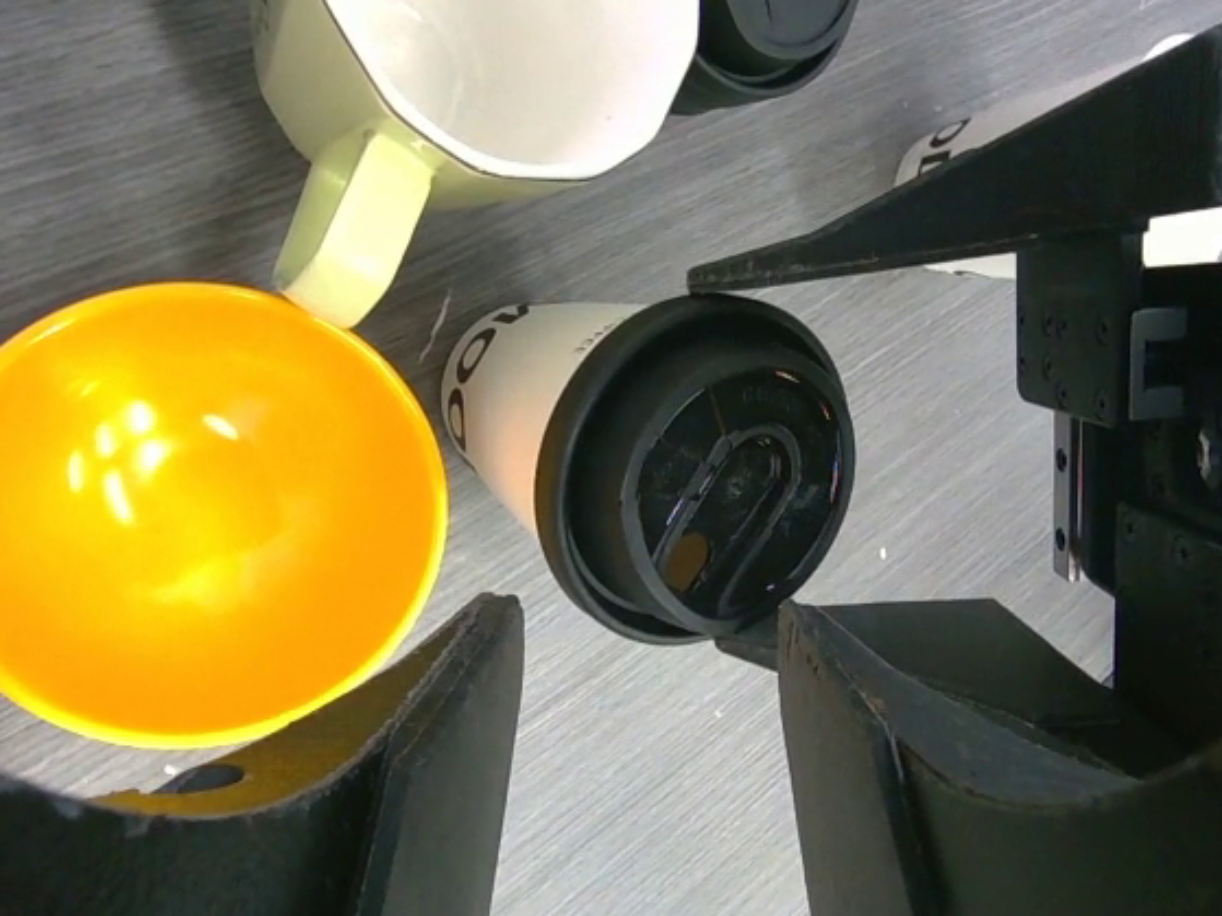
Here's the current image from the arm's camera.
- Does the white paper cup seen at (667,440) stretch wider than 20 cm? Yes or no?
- no
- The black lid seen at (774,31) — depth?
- 27.6 cm
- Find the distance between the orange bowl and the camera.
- 23.2 cm
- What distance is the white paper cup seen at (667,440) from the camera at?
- 19.2 cm
